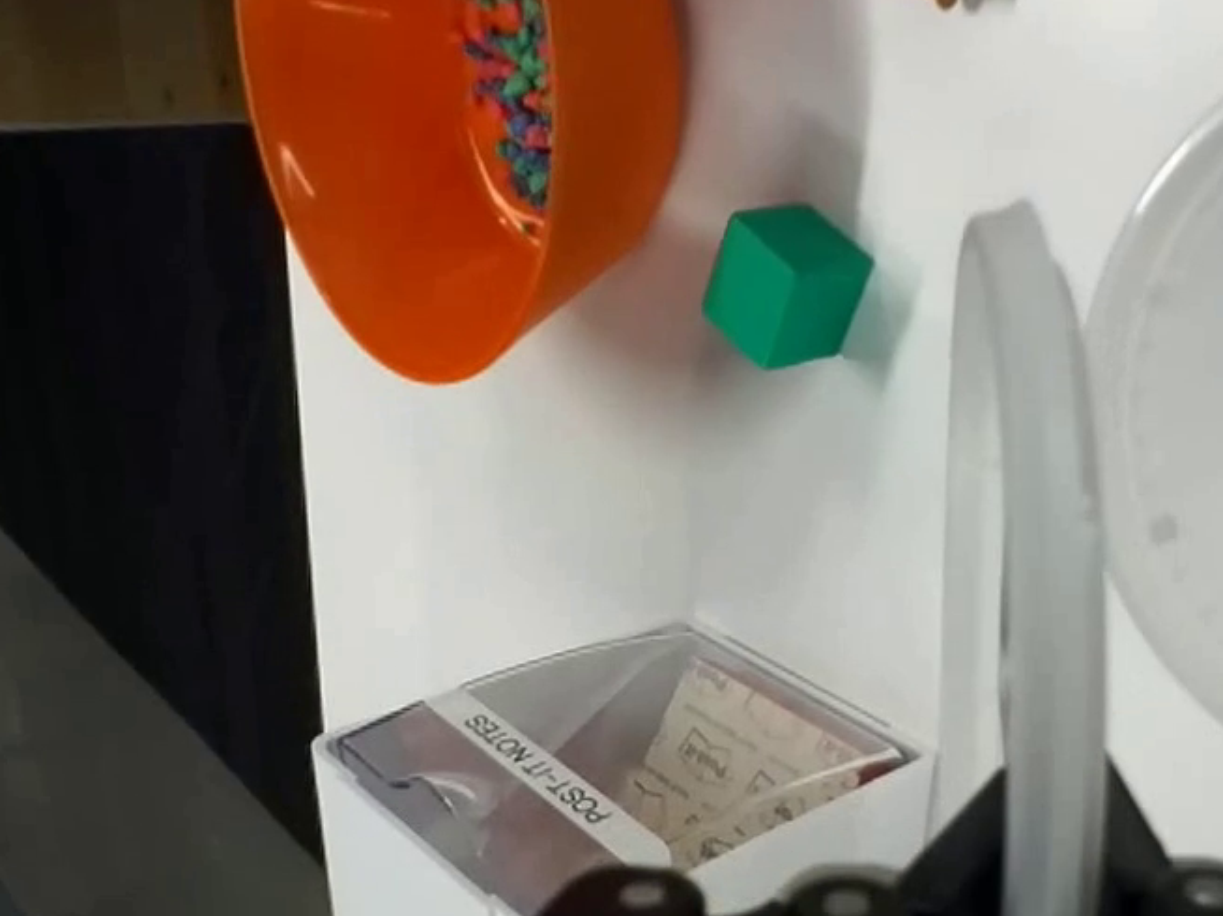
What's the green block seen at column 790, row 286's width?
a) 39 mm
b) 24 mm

a

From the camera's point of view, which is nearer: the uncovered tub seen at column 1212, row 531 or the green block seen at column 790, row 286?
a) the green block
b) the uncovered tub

b

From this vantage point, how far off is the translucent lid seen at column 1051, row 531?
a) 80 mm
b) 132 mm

b

